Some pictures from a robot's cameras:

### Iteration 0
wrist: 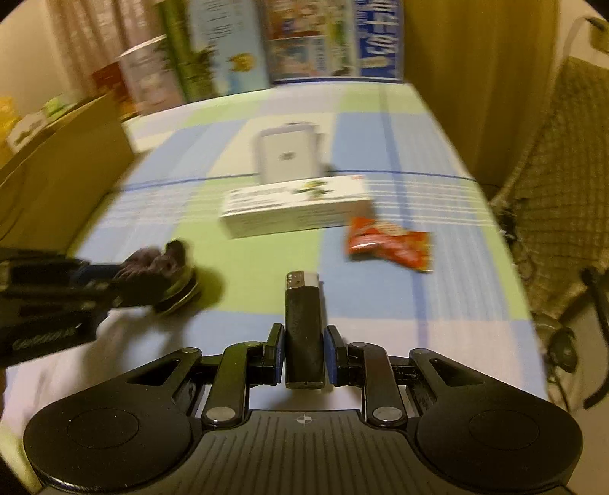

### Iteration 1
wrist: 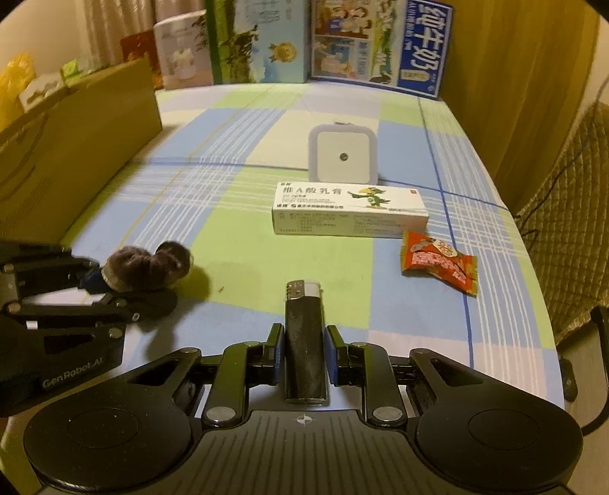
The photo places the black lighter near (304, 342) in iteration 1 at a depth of 14 centimeters.
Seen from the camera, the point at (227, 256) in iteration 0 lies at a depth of 24 centimeters.
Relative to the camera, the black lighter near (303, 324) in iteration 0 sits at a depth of 15 centimeters.
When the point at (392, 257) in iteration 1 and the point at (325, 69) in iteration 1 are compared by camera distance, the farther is the point at (325, 69) in iteration 1.
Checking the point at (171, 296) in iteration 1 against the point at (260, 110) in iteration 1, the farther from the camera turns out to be the point at (260, 110) in iteration 1.
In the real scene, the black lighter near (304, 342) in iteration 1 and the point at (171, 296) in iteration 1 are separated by 10 centimeters, point to point.
